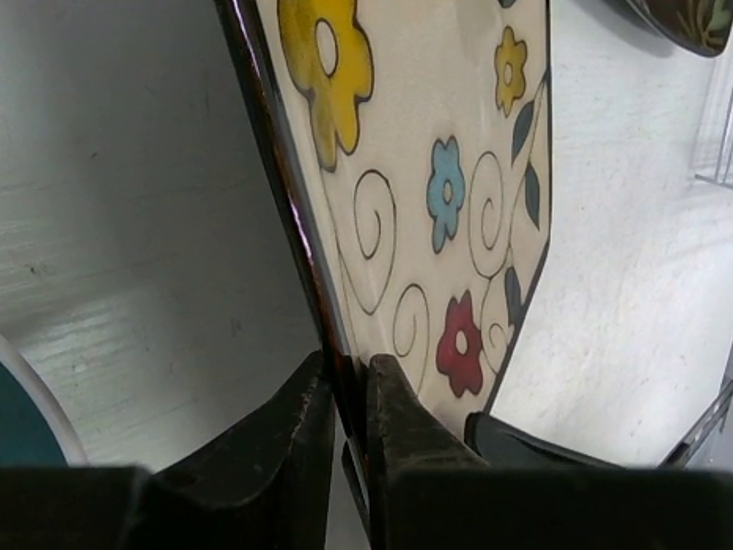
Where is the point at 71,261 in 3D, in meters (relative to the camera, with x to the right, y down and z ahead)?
(-0.074, -0.003, 0.155)

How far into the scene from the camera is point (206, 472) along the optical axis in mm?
77

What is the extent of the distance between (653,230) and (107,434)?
422mm

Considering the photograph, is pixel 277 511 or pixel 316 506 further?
pixel 316 506

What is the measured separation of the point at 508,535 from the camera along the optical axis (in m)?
0.031

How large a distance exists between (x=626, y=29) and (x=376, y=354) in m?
0.291

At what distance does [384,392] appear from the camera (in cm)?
11.3

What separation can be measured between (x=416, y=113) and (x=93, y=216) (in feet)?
0.281

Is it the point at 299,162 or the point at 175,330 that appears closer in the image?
the point at 299,162

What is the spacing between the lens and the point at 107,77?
151 millimetres

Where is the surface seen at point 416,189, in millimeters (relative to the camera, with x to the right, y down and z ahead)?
(13, -23, 165)

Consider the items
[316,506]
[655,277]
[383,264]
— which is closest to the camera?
[316,506]

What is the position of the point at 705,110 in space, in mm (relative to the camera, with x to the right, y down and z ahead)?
(267, -129, 483)

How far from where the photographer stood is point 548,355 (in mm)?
385

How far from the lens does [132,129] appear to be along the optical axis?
158 millimetres

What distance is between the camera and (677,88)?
0.425 m

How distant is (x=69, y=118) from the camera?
14.6 centimetres

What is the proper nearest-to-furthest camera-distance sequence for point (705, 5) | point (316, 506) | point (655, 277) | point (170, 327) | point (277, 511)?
point (277, 511) < point (316, 506) < point (170, 327) < point (705, 5) < point (655, 277)

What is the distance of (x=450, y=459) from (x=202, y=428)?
136 millimetres

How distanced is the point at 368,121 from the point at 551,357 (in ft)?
0.943

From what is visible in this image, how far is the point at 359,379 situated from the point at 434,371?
0.068 metres

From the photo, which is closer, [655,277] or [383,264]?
[383,264]

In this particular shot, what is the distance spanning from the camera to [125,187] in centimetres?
16.0
